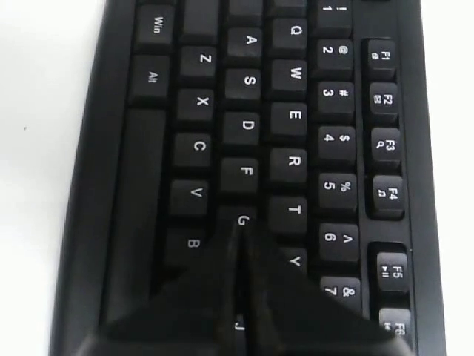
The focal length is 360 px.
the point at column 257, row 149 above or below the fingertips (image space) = above
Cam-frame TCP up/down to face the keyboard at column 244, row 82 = up
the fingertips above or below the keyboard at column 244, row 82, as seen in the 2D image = below
